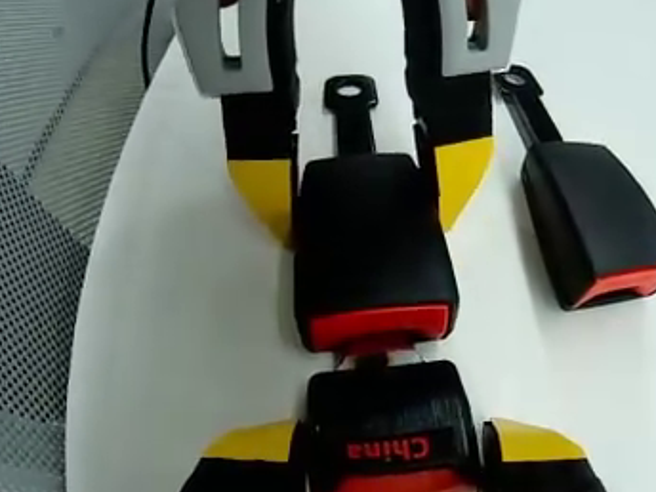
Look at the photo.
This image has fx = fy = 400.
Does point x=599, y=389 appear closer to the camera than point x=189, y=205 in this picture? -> Yes.
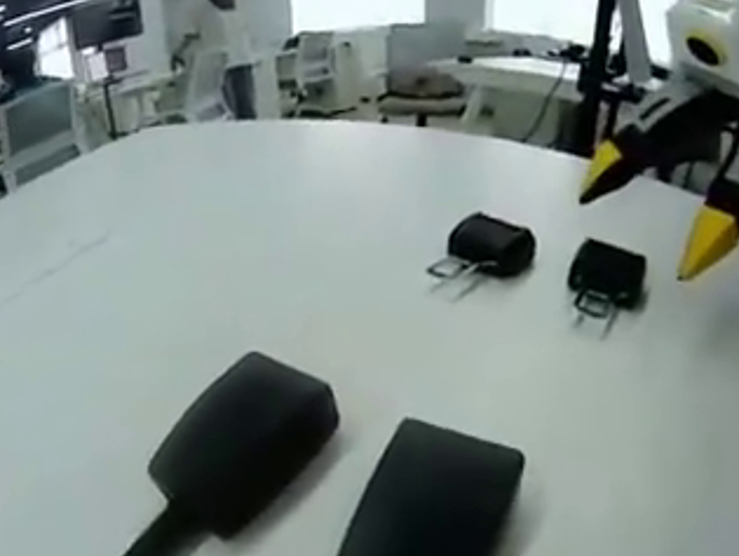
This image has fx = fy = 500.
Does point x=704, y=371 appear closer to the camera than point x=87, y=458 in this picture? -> No.
